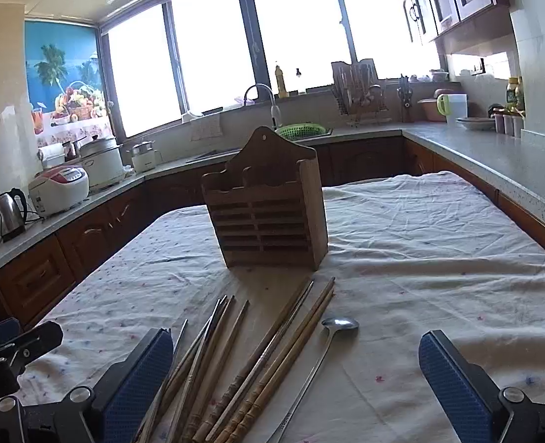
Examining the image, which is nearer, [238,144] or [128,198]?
[128,198]

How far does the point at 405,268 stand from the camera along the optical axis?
330mm

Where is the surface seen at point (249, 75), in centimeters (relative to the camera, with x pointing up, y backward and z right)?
(107.4, -204.8, -18.3)

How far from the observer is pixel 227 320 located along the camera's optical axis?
0.32 meters

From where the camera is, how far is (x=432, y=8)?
1032 mm

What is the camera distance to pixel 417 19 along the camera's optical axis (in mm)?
1309

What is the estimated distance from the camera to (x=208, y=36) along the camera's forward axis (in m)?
1.99

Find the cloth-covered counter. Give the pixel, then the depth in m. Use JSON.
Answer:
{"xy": [459, 261], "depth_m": 0.306}

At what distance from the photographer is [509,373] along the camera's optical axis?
0.15 meters

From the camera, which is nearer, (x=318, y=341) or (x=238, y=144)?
(x=318, y=341)

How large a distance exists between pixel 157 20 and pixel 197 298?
254.7 centimetres

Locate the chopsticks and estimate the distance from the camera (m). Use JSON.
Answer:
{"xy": [264, 387], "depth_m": 0.216}

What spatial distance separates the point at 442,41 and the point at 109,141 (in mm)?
1952

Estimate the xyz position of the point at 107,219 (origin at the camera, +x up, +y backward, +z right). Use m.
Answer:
(0.021, -1.346, -0.821)

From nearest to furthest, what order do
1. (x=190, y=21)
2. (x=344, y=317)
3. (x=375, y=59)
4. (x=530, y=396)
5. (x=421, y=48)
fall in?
(x=530, y=396) < (x=344, y=317) < (x=421, y=48) < (x=375, y=59) < (x=190, y=21)

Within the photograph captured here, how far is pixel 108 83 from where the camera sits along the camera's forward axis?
2.19 metres

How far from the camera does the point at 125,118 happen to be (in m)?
2.34

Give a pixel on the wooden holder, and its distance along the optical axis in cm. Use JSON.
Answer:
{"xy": [266, 211], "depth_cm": 37.9}

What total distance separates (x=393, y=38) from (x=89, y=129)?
92.84 inches

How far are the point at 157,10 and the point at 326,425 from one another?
2.79 meters
